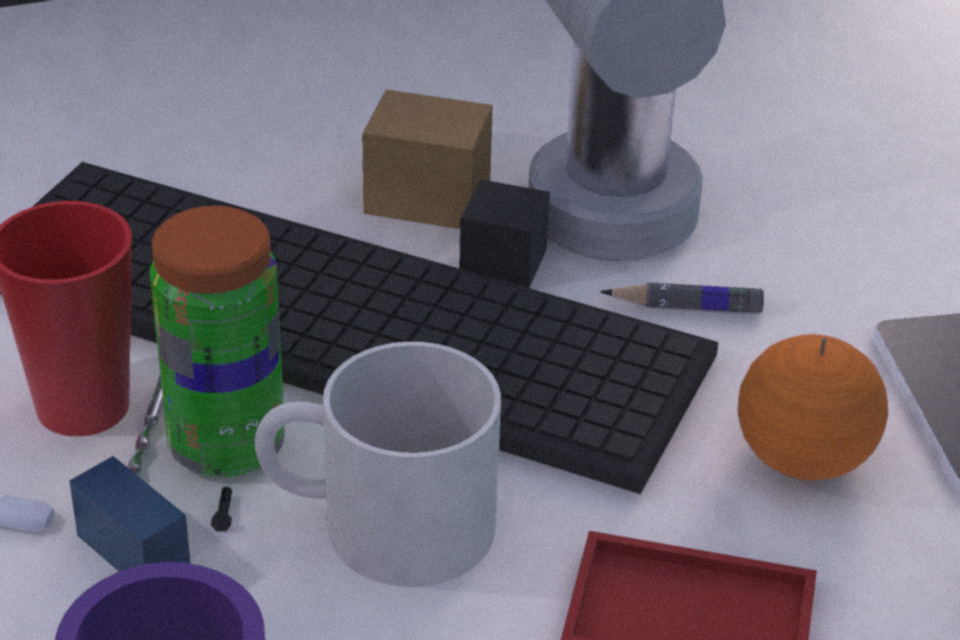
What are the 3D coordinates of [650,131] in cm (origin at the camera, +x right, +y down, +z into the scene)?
(10.3, -11.4, 116.5)

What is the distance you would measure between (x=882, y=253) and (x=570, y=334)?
0.230 metres

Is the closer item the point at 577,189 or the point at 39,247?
the point at 39,247

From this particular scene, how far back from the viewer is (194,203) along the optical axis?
3.953 feet

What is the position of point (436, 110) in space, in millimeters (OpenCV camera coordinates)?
(-27, -132, 1213)

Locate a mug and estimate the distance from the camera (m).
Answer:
(399, 493), 0.933 m

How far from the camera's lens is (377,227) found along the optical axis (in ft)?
3.998

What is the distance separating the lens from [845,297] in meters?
1.172

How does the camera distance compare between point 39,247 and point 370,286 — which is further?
point 370,286

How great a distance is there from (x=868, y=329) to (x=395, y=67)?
414 mm

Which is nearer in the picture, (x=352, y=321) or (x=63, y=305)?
(x=63, y=305)

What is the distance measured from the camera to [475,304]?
3.708 ft

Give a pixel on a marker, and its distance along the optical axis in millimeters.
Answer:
[692, 297], 1149 millimeters

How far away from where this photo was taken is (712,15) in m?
1.110

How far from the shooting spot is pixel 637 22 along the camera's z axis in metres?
1.097

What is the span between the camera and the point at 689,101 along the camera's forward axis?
1.347m

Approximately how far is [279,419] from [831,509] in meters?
0.299

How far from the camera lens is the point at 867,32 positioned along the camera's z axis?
143.0 cm

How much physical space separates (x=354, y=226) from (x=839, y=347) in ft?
1.129
